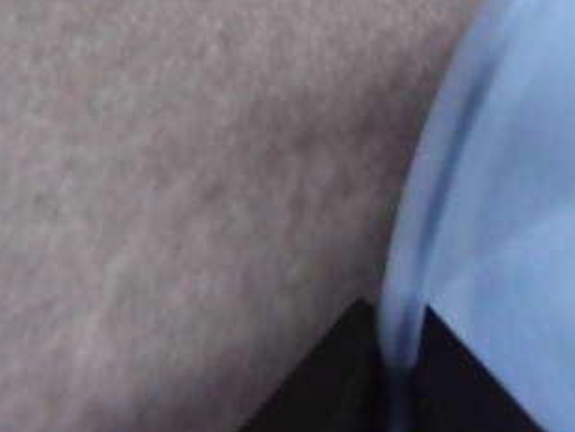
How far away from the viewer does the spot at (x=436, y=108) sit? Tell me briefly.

Maybe 4.8 in.

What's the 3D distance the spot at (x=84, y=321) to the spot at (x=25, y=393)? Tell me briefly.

Roughly 0.6 in in a straight line.

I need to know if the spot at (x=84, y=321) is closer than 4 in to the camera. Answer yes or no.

No.

